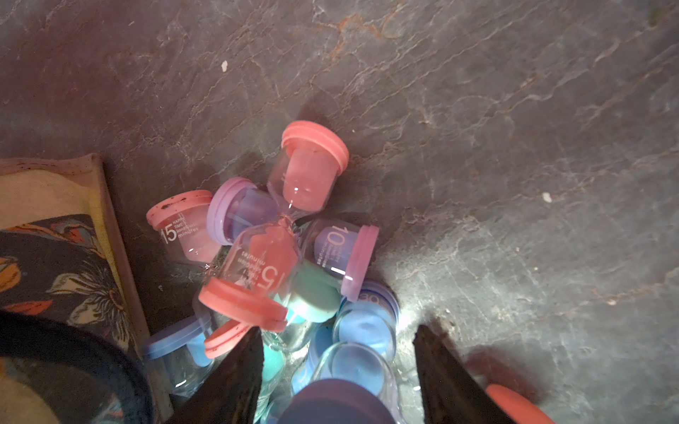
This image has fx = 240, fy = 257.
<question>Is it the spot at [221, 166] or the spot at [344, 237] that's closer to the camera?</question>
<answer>spot at [344, 237]</answer>
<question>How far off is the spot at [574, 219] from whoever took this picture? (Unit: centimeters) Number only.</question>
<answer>13.7</answer>
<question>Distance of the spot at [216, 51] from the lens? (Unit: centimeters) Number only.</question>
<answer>18.4</answer>
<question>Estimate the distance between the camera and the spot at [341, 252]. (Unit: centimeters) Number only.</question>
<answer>13.1</answer>
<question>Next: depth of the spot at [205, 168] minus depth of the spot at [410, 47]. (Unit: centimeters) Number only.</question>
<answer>4.0</answer>
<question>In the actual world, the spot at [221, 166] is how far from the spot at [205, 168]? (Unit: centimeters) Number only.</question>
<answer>1.5</answer>
